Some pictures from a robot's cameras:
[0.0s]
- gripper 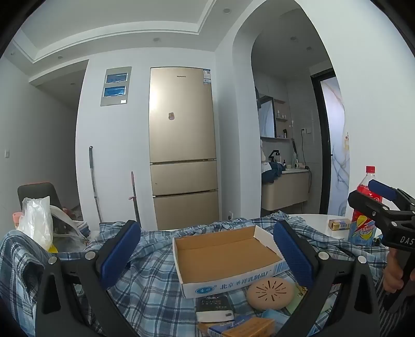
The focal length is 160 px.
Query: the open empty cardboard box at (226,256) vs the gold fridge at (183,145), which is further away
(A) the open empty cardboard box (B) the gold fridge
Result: (B) the gold fridge
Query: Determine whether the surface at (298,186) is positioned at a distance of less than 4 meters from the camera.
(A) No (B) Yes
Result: (B) Yes
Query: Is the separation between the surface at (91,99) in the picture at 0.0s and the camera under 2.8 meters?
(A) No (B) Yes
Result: (B) Yes
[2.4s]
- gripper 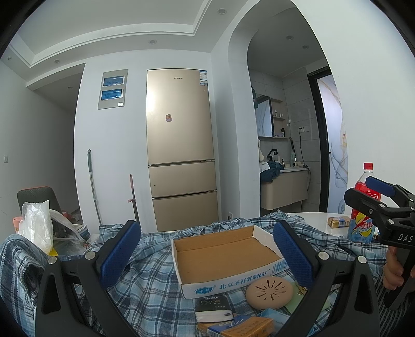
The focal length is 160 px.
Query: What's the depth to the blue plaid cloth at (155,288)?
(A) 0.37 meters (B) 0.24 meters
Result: (B) 0.24 meters
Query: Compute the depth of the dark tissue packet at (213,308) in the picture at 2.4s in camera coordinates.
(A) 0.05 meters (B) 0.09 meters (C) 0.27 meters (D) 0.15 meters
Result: (D) 0.15 meters
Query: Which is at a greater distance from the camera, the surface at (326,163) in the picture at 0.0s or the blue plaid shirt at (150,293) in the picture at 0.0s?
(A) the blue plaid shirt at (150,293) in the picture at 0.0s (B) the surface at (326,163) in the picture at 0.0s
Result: (B) the surface at (326,163) in the picture at 0.0s
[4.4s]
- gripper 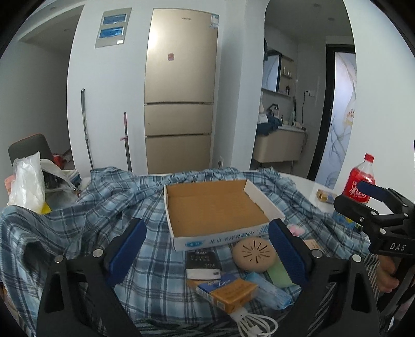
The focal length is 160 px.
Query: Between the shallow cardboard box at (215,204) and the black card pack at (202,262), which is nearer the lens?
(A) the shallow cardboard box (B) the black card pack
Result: (B) the black card pack
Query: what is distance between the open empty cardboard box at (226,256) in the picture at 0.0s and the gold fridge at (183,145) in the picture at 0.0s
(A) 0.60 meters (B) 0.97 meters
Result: (B) 0.97 meters
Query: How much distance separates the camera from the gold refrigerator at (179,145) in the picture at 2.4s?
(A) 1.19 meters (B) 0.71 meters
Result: (A) 1.19 meters
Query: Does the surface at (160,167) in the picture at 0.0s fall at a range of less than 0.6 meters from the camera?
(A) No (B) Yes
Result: (A) No
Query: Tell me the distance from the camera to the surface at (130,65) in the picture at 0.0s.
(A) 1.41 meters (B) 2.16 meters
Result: (A) 1.41 meters
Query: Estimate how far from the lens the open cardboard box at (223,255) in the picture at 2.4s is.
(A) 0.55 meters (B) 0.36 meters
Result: (B) 0.36 meters
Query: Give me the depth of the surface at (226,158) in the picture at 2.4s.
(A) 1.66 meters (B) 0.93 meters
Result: (A) 1.66 meters
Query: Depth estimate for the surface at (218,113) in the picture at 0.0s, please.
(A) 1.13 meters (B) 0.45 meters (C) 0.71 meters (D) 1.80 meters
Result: (D) 1.80 meters
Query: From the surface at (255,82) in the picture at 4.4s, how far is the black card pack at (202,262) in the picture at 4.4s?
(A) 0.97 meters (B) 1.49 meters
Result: (B) 1.49 meters
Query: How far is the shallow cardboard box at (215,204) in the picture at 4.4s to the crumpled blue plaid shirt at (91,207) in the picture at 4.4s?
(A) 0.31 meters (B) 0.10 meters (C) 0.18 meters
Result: (A) 0.31 meters
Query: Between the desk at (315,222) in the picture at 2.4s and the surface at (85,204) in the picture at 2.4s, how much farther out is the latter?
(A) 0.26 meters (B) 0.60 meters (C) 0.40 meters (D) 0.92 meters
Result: (D) 0.92 meters
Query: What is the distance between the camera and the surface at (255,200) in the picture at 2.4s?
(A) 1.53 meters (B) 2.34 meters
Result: (A) 1.53 meters
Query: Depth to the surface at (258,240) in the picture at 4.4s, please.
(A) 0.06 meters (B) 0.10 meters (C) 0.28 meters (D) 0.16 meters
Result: (C) 0.28 meters
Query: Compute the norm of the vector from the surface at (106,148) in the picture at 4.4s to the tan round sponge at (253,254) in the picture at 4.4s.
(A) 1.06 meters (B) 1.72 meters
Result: (B) 1.72 meters
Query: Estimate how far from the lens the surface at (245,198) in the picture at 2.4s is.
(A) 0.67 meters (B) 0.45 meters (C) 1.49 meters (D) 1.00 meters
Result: (C) 1.49 meters
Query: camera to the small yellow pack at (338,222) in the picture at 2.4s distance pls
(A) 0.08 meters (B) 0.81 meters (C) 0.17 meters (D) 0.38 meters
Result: (D) 0.38 meters
